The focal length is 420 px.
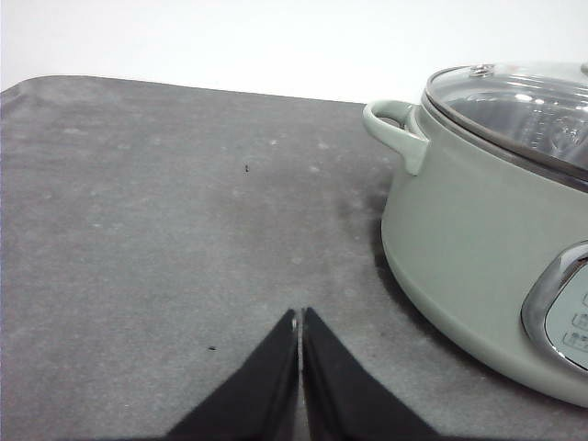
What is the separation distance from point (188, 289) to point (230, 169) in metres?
0.198

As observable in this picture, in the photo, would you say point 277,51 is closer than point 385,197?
No

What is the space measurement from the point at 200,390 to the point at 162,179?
0.254 metres

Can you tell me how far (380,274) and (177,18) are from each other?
54.2cm

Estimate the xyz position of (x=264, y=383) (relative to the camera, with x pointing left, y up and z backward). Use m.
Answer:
(0.009, -0.034, -0.087)

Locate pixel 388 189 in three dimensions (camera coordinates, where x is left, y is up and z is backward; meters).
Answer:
(-0.092, 0.034, -0.466)

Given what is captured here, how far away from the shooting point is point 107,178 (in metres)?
0.419

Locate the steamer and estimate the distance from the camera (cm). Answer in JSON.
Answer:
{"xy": [487, 266], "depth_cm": 22.3}

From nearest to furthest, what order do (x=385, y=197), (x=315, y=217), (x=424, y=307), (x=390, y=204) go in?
(x=424, y=307)
(x=390, y=204)
(x=315, y=217)
(x=385, y=197)

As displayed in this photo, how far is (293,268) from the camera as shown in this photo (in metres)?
0.332

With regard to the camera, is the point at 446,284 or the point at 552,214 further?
the point at 446,284

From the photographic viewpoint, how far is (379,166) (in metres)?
0.516

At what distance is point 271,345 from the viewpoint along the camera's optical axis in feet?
0.338

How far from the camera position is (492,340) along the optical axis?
234 millimetres

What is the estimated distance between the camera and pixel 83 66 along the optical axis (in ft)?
2.249

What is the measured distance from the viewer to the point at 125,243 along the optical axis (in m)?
0.336

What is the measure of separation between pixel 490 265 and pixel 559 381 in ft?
0.233

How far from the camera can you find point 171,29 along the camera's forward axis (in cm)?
66.0
